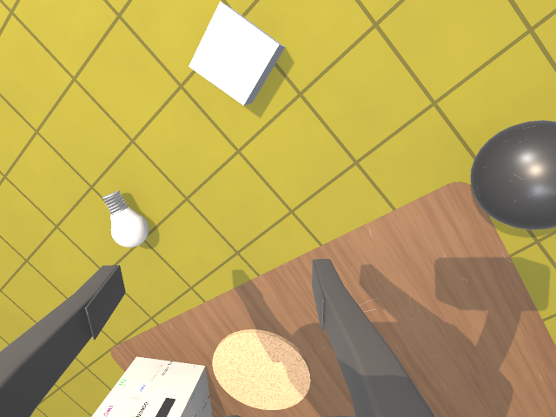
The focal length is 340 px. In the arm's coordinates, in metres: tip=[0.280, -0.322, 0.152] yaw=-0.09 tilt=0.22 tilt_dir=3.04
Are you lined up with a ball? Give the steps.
Ball: at (519, 175)
Going straight down, the gripper lands at: (264, 205)
Error right in the image ≈ 0.136 m
Error up in the image ≈ 0.040 m
Image right, in the arm's axes = (cos(yaw), sin(yaw)) = (cos(-0.09), sin(-0.09)) = (0.996, -0.090)
Image up, in the arm's axes = (-sin(yaw), cos(yaw)) = (0.090, 0.996)
Move = error right × image right + error up × image up = 0.136 × (0.996, -0.090) + 0.040 × (0.090, 0.996) = (0.139, 0.028) m
New position = tip + move = (0.280, -0.322) + (0.139, 0.028) = (0.419, -0.294) m
Length of the move = √(0.139² + 0.028²) = 0.142 m
Lined up (within 0.02 m)? 0.142 ≥ 0.02, so no
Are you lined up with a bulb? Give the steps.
Bulb: at (125, 221)
Going straight down, the gripper lands at: (264, 205)
Error right in the image ≈ -0.100 m
Error up in the image ≈ -0.010 m
Image right, in the arm's axes = (cos(yaw), sin(yaw)) = (cos(-0.09), sin(-0.09)) = (0.996, -0.090)
Image up, in the arm's axes = (-sin(yaw), cos(yaw)) = (0.090, 0.996)
Move = error right × image right + error up × image up = -0.100 × (0.996, -0.090) + (-0.010) × (0.090, 0.996) = (-0.101, -0.001) m
New position = tip + move = (0.280, -0.322) + (-0.101, -0.001) = (0.179, -0.323) m
Length of the move = √((-0.101)² + (-0.001)²) = 0.101 m
Lined up (within 0.02 m)? 0.101 ≥ 0.02, so no
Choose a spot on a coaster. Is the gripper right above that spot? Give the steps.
Coaster: at (261, 369)
Going straight down, the gripper lands at: (264, 205)
Error right in the image ≈ -0.007 m
Error up in the image ≈ -0.153 m
Image right, in the arm's axes = (cos(yaw), sin(yaw)) = (cos(-0.09), sin(-0.09)) = (0.996, -0.090)
Image up, in the arm's axes = (-sin(yaw), cos(yaw)) = (0.090, 0.996)
Move = error right × image right + error up × image up = -0.007 × (0.996, -0.090) + (-0.153) × (0.090, 0.996) = (-0.021, -0.152) m
New position = tip + move = (0.280, -0.322) + (-0.021, -0.152) = (0.259, -0.474) m
Length of the move = √((-0.021)² + (-0.152)²) = 0.153 m
Lined up (within 0.02 m)? 0.153 ≥ 0.02, so no
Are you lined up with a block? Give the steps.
Block: at (235, 55)
Going straight down, the gripper lands at: (264, 205)
Error right in the image ≈ -0.008 m
Error up in the image ≈ 0.099 m
Image right, in the arm's axes = (cos(yaw), sin(yaw)) = (cos(-0.09), sin(-0.09)) = (0.996, -0.090)
Image up, in the arm's axes = (-sin(yaw), cos(yaw)) = (0.090, 0.996)
Move = error right × image right + error up × image up = -0.008 × (0.996, -0.090) + 0.099 × (0.090, 0.996) = (0.001, 0.099) m
New position = tip + move = (0.280, -0.322) + (0.001, 0.099) = (0.281, -0.223) m
Length of the move = √(0.001² + 0.099²) = 0.099 m
Lined up (within 0.02 m)? 0.099 ≥ 0.02, so no
